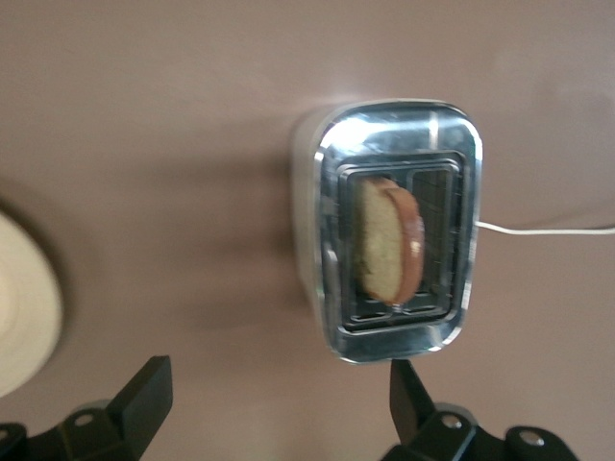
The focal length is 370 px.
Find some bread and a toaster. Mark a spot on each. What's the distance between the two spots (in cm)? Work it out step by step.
Bread: at (389, 240), depth: about 29.7 cm
Toaster: at (417, 143), depth: about 31.4 cm
Difference across the image: about 8.6 cm
Depth difference = 31.4 - 29.7 = 1.7 cm
Total distance = sqrt(difference across the image^2 + depth difference^2) = sqrt(8.6^2 + 1.7^2) = 8.8 cm
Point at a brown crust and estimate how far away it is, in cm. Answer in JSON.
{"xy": [410, 221], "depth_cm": 28.1}
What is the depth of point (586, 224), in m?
0.585
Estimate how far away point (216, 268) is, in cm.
50.8
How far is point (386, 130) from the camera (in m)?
0.307
